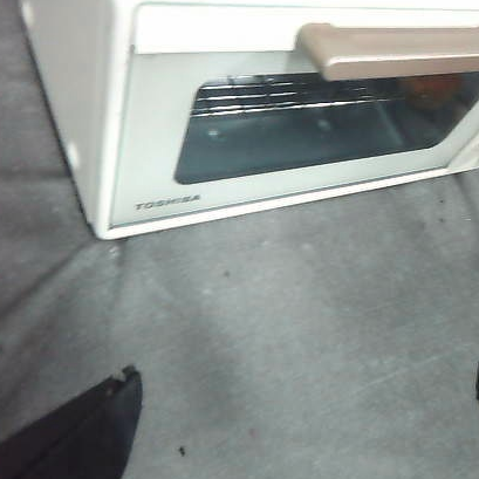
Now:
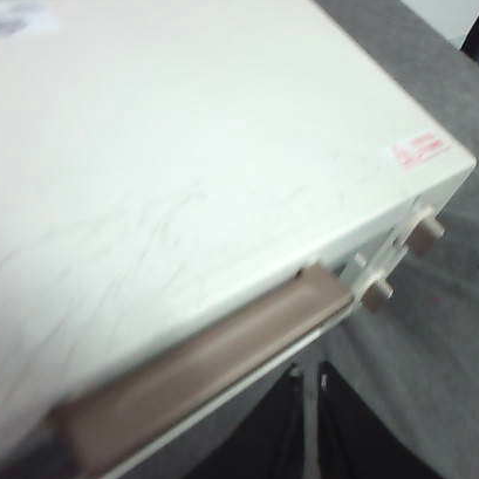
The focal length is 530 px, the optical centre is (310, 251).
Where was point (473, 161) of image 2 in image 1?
out of view
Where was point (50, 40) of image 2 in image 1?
out of view
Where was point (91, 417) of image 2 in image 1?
[332, 36]
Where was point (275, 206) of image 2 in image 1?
out of view
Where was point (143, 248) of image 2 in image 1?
out of view
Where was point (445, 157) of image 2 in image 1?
out of view
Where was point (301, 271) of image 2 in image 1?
out of view
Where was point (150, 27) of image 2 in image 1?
out of view
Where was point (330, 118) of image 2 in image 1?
out of view
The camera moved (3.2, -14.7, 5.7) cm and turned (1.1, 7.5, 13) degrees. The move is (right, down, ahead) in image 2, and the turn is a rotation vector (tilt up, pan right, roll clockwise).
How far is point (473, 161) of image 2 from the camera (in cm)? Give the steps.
Match in image 1: out of view, so can't triangulate
Depth ≈ 34.2 cm
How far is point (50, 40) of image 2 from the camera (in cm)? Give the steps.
Match in image 1: out of view, so can't triangulate
Depth ≈ 27.3 cm
